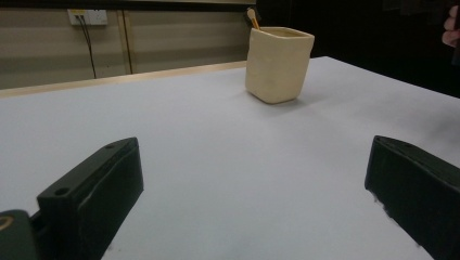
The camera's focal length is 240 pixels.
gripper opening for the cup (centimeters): 10.0
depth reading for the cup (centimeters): 35.7
